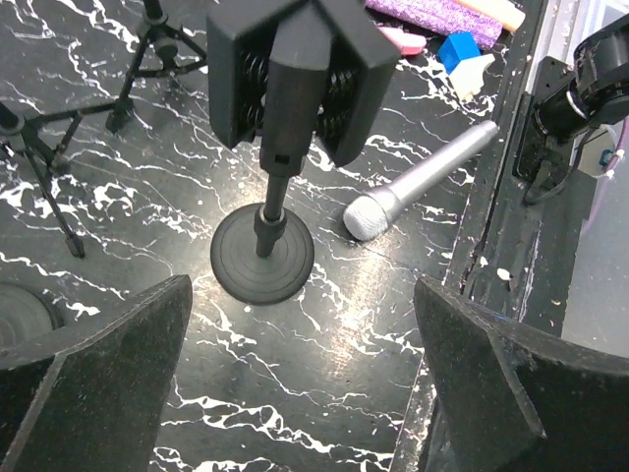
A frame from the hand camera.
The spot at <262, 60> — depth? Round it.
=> 11 centimeters
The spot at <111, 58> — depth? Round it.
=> 44 centimeters
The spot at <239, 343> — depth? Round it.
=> 39 centimeters
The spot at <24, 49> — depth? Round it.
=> 43 centimeters
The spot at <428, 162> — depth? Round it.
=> 45 centimeters
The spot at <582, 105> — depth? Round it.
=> 44 centimeters
